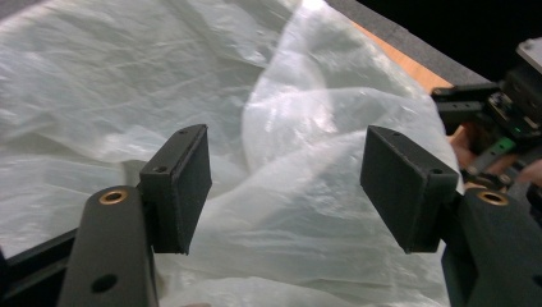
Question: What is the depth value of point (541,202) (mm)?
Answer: 375 mm from the camera.

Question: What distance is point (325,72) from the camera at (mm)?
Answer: Roughly 171 mm.

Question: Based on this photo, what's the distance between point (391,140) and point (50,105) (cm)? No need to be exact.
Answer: Roughly 16 cm in a straight line.

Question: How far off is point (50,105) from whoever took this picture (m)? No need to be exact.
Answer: 0.14 m, roughly.

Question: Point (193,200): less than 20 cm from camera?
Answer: Yes.

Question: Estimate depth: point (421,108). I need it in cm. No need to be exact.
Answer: Estimated at 15 cm.

